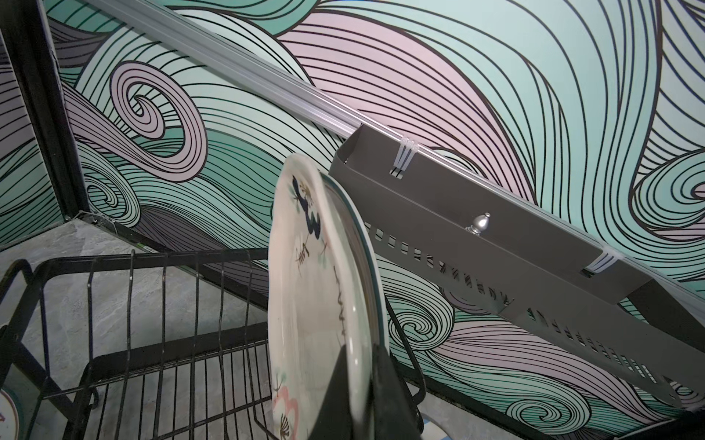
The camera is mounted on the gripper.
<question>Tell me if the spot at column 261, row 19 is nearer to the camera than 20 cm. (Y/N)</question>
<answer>N</answer>
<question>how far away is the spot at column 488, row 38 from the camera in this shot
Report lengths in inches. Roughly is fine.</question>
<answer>approximately 10 in</answer>
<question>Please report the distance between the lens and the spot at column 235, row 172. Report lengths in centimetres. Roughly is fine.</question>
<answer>approximately 41 cm</answer>
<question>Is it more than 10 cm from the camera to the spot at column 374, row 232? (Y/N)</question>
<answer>Y</answer>
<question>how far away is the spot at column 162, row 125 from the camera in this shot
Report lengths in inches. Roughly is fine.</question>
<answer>approximately 16 in</answer>
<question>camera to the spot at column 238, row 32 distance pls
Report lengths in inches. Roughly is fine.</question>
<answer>approximately 12 in</answer>
